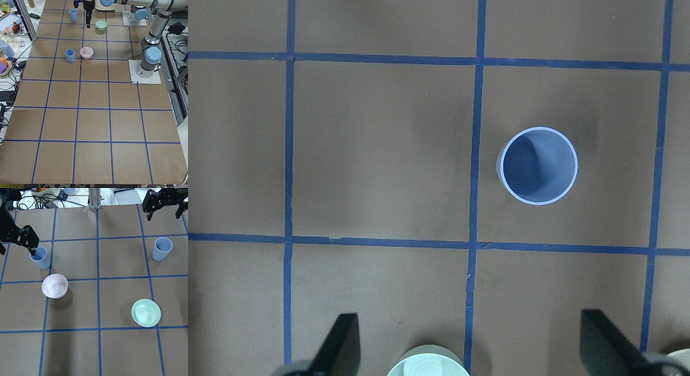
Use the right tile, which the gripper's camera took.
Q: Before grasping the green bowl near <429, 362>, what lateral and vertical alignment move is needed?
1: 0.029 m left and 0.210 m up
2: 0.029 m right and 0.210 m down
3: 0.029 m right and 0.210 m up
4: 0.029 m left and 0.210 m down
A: 4
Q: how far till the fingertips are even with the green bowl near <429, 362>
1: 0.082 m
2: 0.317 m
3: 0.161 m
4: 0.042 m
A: 2
